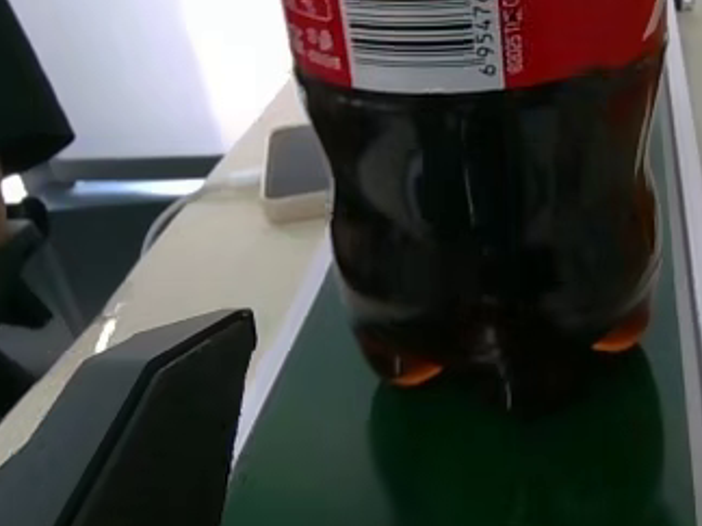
The segment joining the small plastic cola bottle located at <460, 53> and the point at <323, 403> has a length of 0.079 meters.
The small plastic cola bottle located at <460, 53> is at a depth of 0.127 meters.
The point at <510, 481> lies at roughly 0.149 meters from the camera.
By my estimate, the point at <323, 403> is 0.174 meters from the camera.
From the viewpoint of this photo, the point at <631, 356> is 0.169 meters away.
